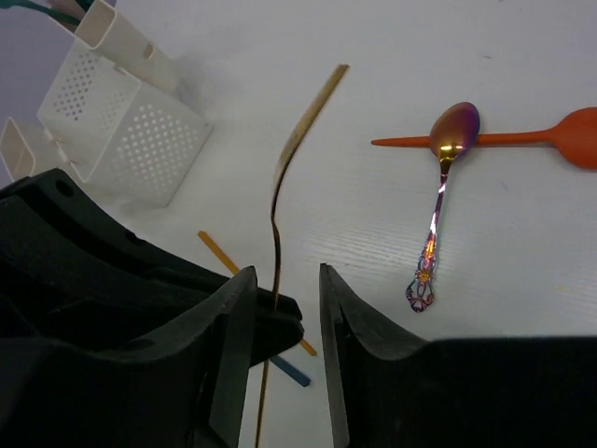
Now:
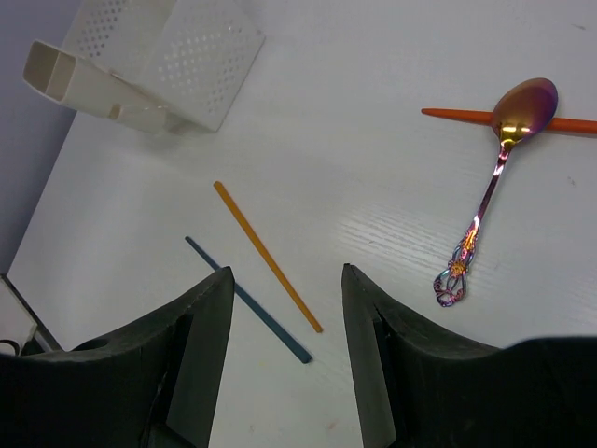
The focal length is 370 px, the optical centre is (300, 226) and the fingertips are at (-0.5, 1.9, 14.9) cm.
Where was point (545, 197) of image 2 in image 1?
[485, 203]
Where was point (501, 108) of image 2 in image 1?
[435, 132]
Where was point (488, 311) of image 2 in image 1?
[456, 310]
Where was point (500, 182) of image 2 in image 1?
[446, 195]
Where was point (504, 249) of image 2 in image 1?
[460, 253]
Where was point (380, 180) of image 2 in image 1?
[345, 208]
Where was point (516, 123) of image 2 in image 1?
[450, 143]
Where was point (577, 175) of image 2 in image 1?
[508, 180]
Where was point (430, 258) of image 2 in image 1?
[399, 270]
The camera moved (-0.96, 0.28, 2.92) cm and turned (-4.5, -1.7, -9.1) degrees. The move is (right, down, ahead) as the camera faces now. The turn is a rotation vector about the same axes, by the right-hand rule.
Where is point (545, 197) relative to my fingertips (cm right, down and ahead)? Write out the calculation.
Match in image 1: (485, 203)
Lens distortion: small
Corrected for the turn = (485, 203) rotated by (4.5, 1.7, 9.1) degrees = (504, 204)
Parallax in x = 504 − 545 = -41 px
Pixels from centre = 504 − 300 = 204 px
Depth = (focal length × move right − pixels from centre × move ahead) ÷ parallax = (370 × (-0.96) − 204 × 2.92) ÷ (-41) = (-355.2 − 595.68) ÷ (-41) = -950.88 ÷ (-41) = 23.2 cm
Right of the camera ≈ 15.6 cm
Down from the camera ≈ -1.9 cm
Offset = (right, down, depth) − fingertips = (15.6, -1.9, 23.2) − (-0.5, 1.9, 14.9) = (16.1, -3.8, 8.3) cm
Would the fingertips close on that exact spot? no
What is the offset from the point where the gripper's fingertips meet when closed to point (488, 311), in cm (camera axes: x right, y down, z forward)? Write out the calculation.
Match in image 1: (456, 310)
Lens distortion: small
Corrected for the turn = (456, 310) rotated by (4.5, 1.7, 9.1) degrees = (453, 305)
Parallax in x = 453 − 488 = -35 px
Pixels from centre = 453 − 300 = 153 px
Depth = (focal length × move right − pixels from centre × move ahead) ÷ parallax = (370 × (-0.96) − 153 × 2.92) ÷ (-35) = (-355.2 − 446.76) ÷ (-35) = -801.96 ÷ (-35) = 22.9 cm
Right of the camera ≈ 11.8 cm
Down from the camera ≈ 5.3 cm
Offset = (right, down, depth) − fingertips = (11.8, 5.3, 22.9) − (-0.5, 1.9, 14.9) = (12.3, 3.4, 8.0) cm
Would the fingertips close on that exact spot? no
